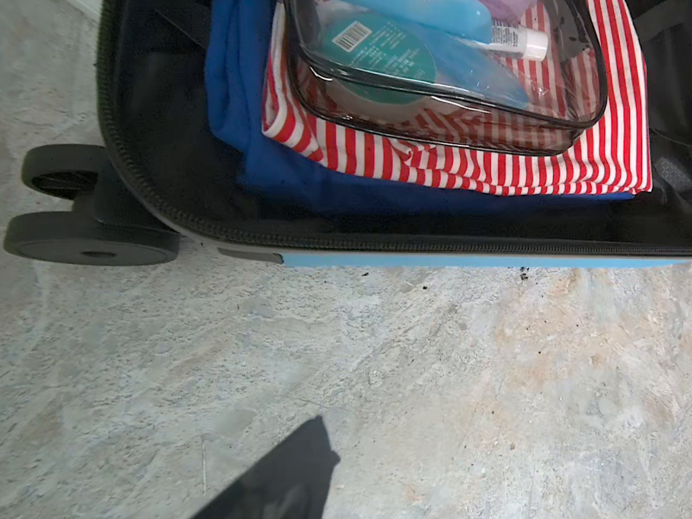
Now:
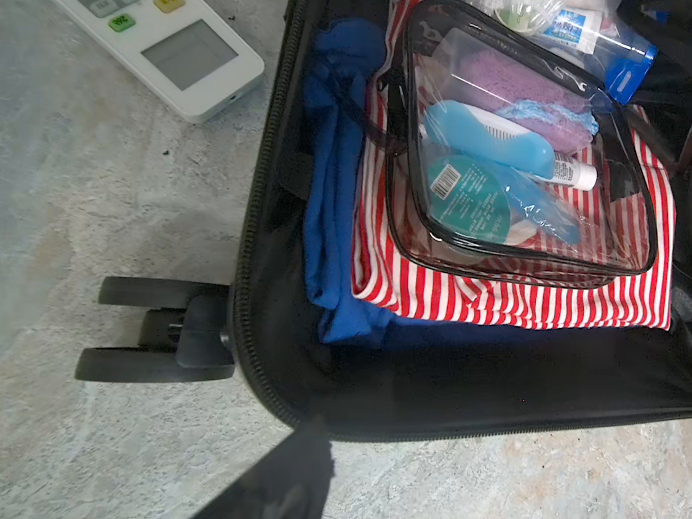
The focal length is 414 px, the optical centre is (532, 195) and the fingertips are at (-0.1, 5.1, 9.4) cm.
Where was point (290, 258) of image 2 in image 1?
[193, 104]
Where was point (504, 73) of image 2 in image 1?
out of view
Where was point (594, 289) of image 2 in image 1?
[558, 154]
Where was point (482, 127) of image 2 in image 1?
out of view
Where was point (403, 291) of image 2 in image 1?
[329, 145]
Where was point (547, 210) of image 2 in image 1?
[482, 73]
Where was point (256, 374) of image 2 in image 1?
[143, 185]
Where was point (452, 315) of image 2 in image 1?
[391, 173]
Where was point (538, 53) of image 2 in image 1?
out of view
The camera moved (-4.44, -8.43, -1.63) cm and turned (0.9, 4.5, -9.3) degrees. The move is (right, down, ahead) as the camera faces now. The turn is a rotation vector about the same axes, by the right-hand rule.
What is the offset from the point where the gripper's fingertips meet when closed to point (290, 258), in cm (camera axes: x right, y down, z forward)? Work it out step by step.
In image 1: (193, 104)
Lens distortion: small
Without the rotation = (193, 104) rotated by (-0.9, -4.5, 9.3) degrees = (157, 45)
Shift in y = 45 − 258 = -213 px
Pixels from centre = 45 − 195 = -150 px
Depth = (focal length × move down − pixels from centre × move ahead) ÷ shift = (414 × (-8.43) − (-150) × (-1.63)) ÷ (-213) = (-3490.02 − 244.5) ÷ (-213) = -3734.52 ÷ (-213) = 17.5 cm
Right of the camera ≈ -10.2 cm
Down from the camera ≈ 2.5 cm
Offset = (right, down, depth) − fingertips = (-10.2, 2.5, 17.5) − (-0.1, 5.1, 9.4) = (-10.1, -2.6, 8.1) cm
Between the fingers? no
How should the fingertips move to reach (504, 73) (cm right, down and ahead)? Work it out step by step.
In image 1: out of view, so can't triangulate
Depth ≈ 26.5 cm
Right of the camera ≈ -1.8 cm
Down from the camera ≈ -7.3 cm
Offset = (right, down, depth) − fingertips = (-1.8, -7.3, 26.5) − (-0.1, 5.1, 9.4) = (-1.7, -12.4, 17.1) cm
Between the fingers? no
